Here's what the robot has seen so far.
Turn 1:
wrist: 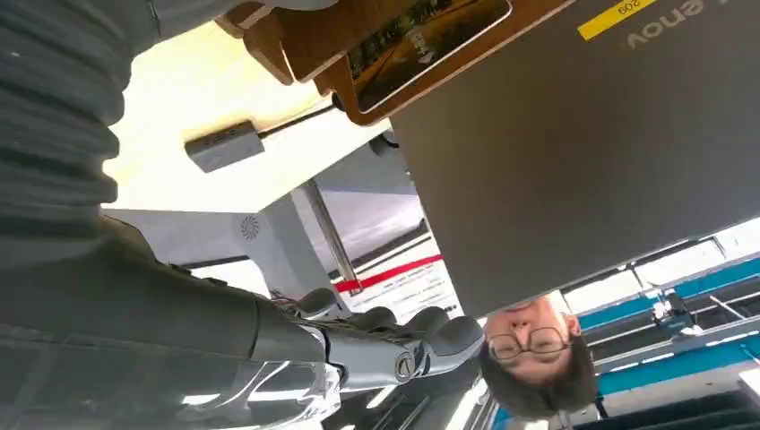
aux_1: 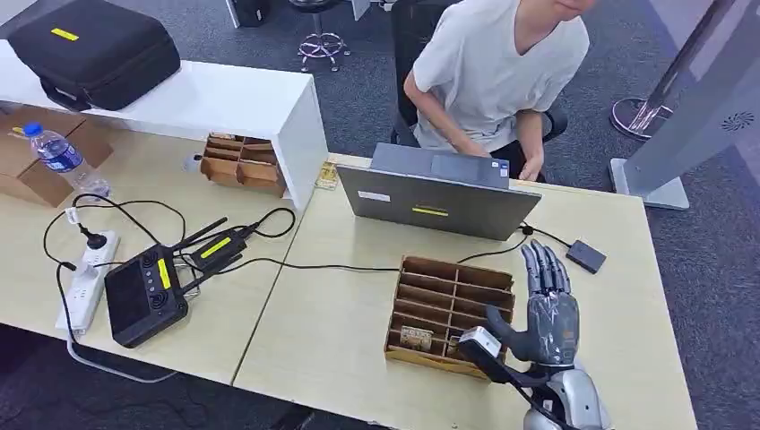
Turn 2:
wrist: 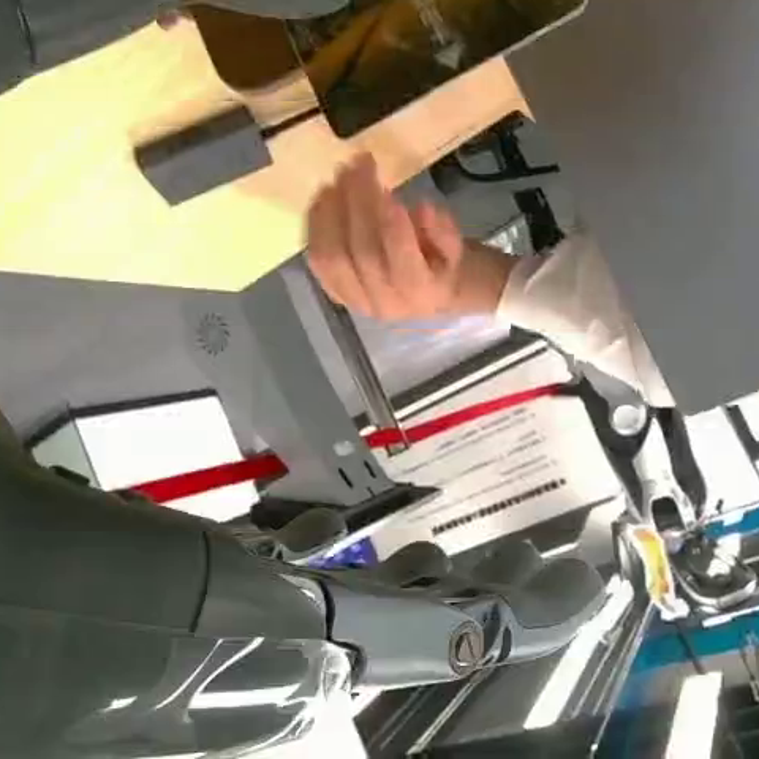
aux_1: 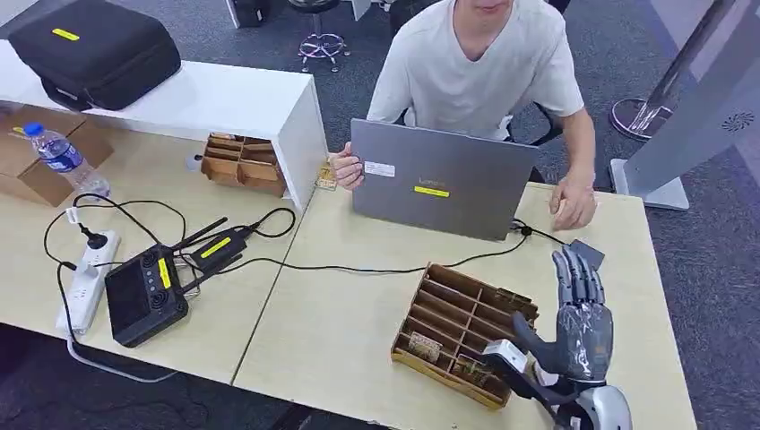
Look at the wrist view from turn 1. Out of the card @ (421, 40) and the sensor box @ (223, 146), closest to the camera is the card.
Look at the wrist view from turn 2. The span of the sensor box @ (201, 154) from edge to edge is 4 centimetres.
